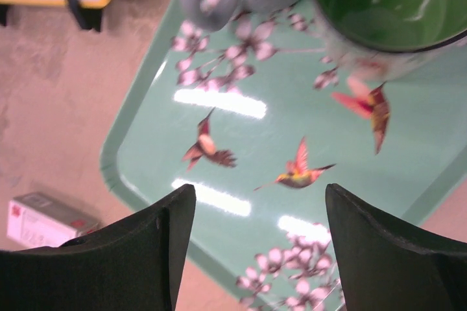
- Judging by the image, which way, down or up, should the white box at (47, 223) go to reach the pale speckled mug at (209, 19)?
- Up.
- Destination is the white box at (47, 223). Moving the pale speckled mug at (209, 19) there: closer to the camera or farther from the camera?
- Farther.
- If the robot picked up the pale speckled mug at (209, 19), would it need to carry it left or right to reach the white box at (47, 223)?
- Left.
